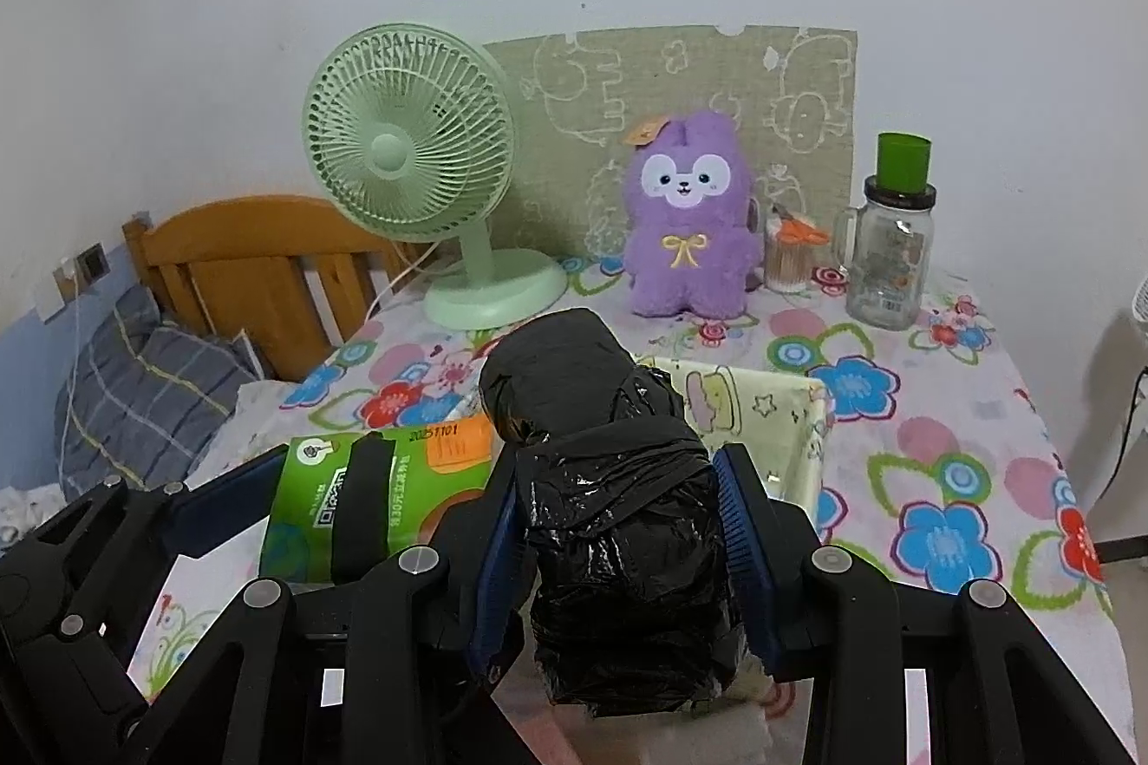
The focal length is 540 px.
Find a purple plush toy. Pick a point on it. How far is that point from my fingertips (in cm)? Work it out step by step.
Where the fingertips would meet: pixel (627, 470), depth ≈ 12.9 cm
Purple plush toy: pixel (693, 251), depth ≈ 50.7 cm
Ahead = object depth - fingertip depth = 50.7 - 12.9 = 37.8 cm
Right of the fingertips ≈ 6.6 cm
Down from the fingertips ≈ -10.5 cm
Straight-line distance = √(ahead² + right² + down²) = √(37.8² + 6.6² + (-10.5)²) = 39.8 cm
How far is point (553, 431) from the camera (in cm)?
11.4
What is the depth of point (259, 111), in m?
0.67
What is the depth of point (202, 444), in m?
0.68
